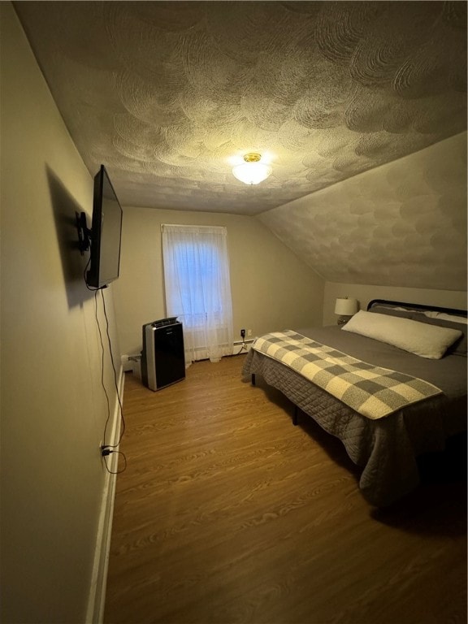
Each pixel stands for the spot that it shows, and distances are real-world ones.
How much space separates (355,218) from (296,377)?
1.80 metres

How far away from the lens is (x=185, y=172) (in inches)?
78.2

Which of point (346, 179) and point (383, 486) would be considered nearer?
point (383, 486)

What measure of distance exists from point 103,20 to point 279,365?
7.41ft

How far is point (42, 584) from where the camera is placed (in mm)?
632

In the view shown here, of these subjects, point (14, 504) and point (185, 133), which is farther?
point (185, 133)

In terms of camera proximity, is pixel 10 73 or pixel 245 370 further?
pixel 245 370

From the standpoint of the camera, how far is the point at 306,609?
1036 mm

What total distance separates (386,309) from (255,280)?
1.87 meters

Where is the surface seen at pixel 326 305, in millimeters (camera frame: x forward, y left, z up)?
(4355, -1681, 111)

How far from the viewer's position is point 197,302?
346cm

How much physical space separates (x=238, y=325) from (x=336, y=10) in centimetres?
338

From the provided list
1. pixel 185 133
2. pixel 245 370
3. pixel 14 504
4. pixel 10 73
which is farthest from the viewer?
pixel 245 370

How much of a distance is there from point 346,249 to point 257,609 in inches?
127

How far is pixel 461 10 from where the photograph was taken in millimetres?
759

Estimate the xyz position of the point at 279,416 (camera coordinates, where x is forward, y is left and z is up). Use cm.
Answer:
(233, -44, -102)

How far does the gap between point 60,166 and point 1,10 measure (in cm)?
57

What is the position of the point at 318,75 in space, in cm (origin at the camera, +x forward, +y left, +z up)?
(100, -36, 99)

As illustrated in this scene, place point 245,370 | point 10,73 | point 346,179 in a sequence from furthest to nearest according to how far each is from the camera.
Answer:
point 245,370 > point 346,179 > point 10,73

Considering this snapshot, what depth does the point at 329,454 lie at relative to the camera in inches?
73.3

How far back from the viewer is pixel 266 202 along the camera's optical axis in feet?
9.64

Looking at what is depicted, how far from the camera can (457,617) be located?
1.00 m

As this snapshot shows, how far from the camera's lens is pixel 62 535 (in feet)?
2.58
